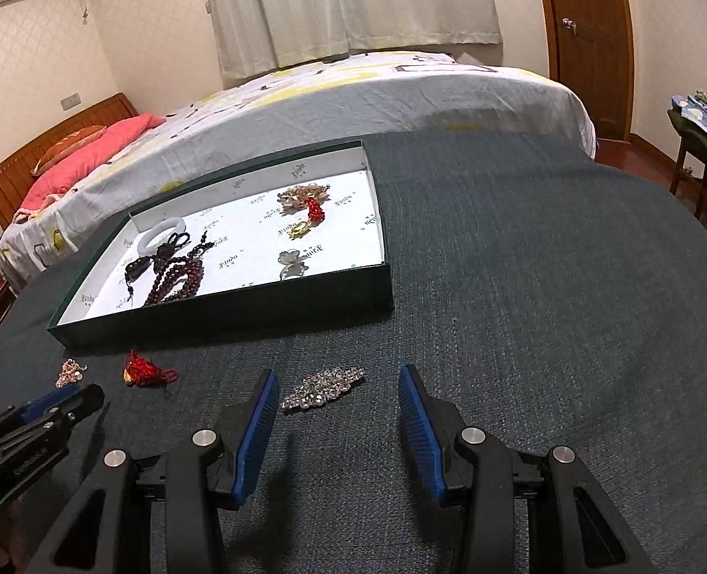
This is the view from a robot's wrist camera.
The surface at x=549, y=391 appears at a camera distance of 12.8 cm.
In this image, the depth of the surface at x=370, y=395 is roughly 15.0 cm.
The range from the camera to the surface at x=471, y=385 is 14.1 cm.
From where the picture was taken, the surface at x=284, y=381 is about 16.4 cm away.
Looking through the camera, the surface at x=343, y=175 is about 33.3 cm away.
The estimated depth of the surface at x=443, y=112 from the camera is 45.6 cm.
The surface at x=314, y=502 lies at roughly 11.5 cm from the camera.
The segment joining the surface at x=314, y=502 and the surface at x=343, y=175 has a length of 30.8 cm.
